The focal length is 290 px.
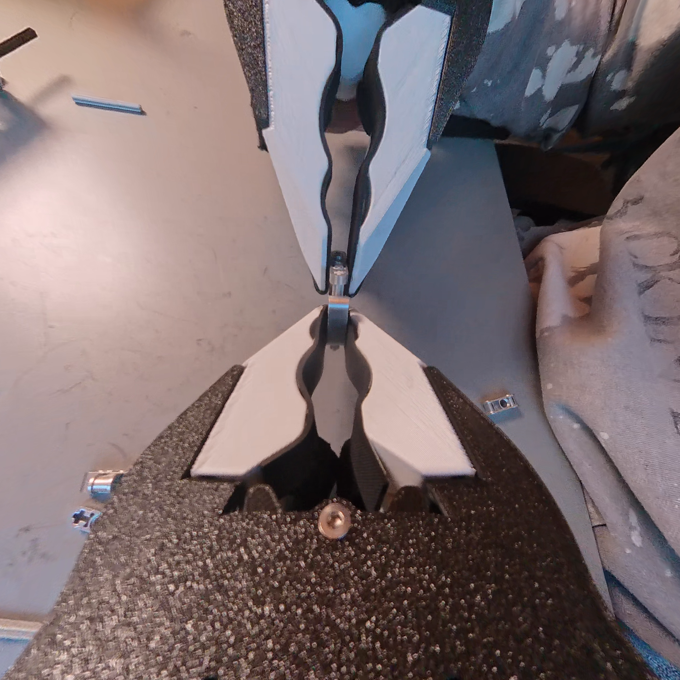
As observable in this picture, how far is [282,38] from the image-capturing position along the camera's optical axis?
0.320ft

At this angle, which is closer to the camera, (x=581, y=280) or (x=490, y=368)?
(x=490, y=368)

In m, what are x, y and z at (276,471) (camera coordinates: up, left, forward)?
(-0.031, 0.015, 0.066)

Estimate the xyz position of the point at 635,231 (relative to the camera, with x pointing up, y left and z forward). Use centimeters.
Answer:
(7.1, -19.3, 18.6)

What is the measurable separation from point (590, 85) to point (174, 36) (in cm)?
34.5

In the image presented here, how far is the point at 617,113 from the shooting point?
249mm

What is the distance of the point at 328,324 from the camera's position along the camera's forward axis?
12.5cm

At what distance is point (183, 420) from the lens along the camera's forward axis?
0.249 ft

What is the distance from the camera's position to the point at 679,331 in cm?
15.2

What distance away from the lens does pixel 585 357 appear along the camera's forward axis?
16.3cm

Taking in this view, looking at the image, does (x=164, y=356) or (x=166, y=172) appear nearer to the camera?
(x=164, y=356)

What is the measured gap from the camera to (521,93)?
23.8 cm

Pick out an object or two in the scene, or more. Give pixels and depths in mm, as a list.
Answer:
- silver screw (334, 521): 52 mm

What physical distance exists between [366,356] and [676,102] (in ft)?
1.148

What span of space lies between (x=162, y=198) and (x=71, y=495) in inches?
6.52

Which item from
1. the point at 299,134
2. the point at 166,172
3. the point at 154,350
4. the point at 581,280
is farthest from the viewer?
the point at 581,280

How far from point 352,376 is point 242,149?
0.642 ft

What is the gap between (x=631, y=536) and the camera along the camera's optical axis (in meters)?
0.156
